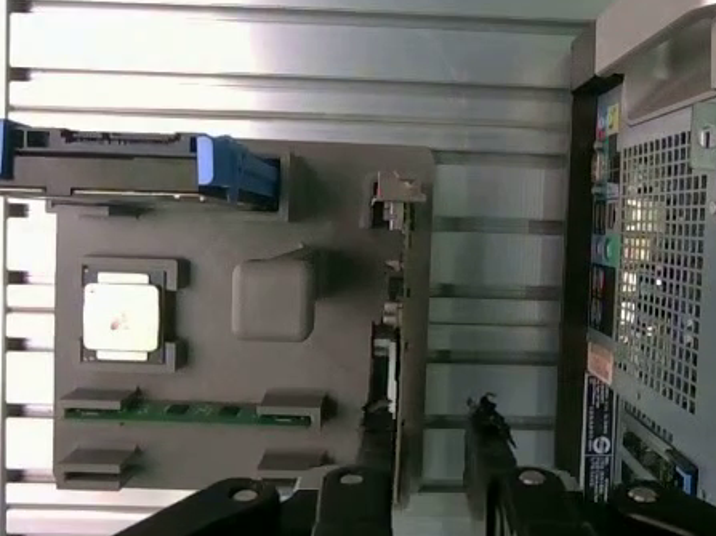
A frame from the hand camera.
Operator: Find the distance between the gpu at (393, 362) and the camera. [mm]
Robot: 299 millimetres.
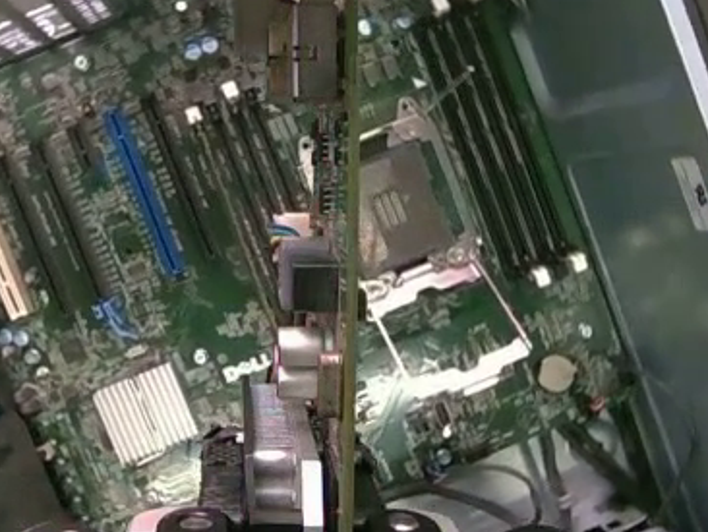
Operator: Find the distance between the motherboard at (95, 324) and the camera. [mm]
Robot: 386 millimetres.
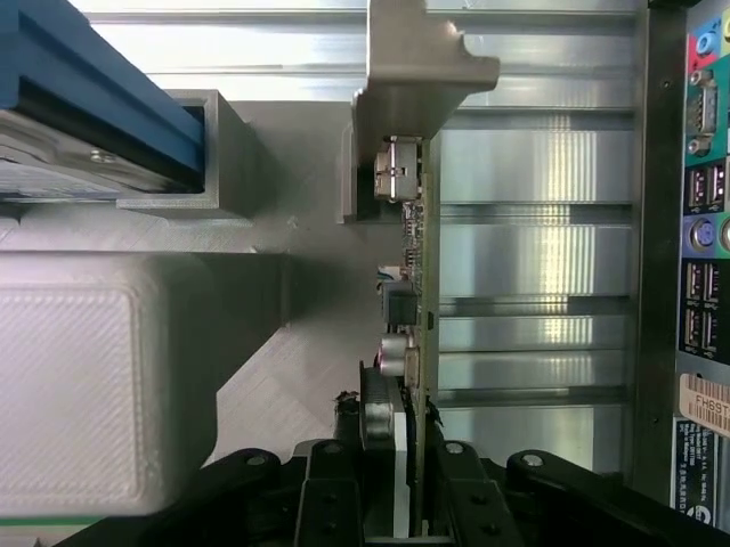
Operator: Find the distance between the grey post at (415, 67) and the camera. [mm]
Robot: 76 millimetres.
